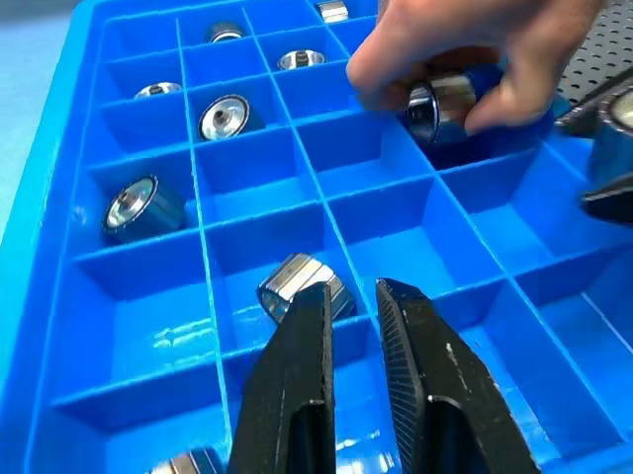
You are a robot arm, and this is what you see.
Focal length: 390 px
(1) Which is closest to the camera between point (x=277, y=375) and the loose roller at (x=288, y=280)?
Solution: point (x=277, y=375)
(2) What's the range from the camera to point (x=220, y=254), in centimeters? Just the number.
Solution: 17
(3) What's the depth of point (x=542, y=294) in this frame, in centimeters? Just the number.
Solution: 16
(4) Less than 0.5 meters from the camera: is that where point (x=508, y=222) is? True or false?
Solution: True.
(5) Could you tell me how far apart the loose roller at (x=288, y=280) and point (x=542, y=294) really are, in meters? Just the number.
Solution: 0.11
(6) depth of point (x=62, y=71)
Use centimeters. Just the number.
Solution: 20
